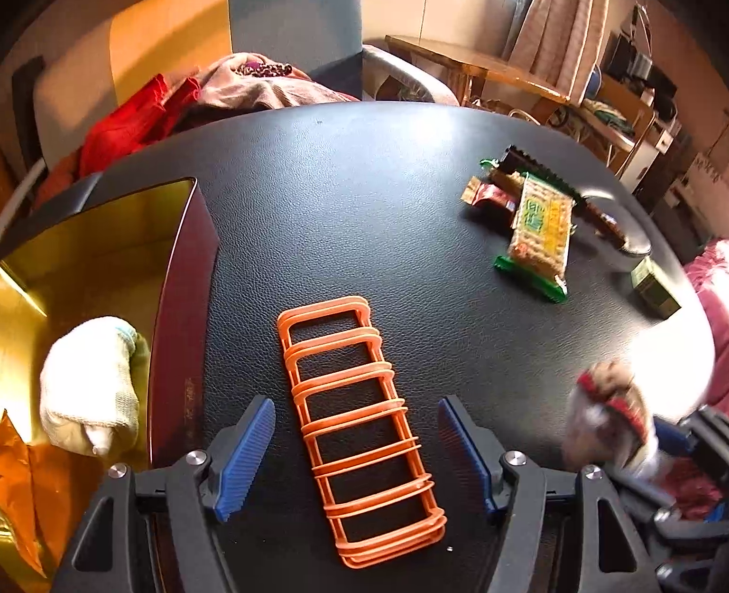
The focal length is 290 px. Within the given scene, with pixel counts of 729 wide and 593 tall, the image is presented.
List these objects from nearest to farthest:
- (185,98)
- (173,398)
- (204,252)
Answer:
1. (173,398)
2. (204,252)
3. (185,98)

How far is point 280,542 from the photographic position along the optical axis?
98mm

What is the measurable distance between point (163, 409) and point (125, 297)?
126 millimetres

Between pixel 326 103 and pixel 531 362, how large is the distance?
15.11 inches

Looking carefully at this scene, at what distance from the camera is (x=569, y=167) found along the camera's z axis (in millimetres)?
332

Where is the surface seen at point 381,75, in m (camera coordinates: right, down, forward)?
(0.079, -0.935, 0.968)

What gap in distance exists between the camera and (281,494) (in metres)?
0.11

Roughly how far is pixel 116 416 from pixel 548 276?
0.878 ft

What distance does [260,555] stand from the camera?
9.2 centimetres

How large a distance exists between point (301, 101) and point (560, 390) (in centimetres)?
51.5

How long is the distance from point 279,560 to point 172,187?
0.22 m

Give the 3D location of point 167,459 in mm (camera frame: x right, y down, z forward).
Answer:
(-74, 59, 77)

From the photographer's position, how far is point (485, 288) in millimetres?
187

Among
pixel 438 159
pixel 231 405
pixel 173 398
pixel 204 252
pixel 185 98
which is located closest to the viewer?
pixel 173 398

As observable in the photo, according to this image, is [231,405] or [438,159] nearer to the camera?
[231,405]

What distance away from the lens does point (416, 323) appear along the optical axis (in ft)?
0.55

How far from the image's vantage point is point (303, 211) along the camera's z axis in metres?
0.21

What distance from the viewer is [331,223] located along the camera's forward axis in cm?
20.6

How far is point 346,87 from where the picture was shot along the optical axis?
0.72m

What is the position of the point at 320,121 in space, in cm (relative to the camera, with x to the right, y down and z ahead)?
(-5.0, -21.0, 30.0)

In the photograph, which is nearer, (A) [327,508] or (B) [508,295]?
(A) [327,508]

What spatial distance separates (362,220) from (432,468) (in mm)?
169

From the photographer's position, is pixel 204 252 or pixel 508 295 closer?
pixel 204 252
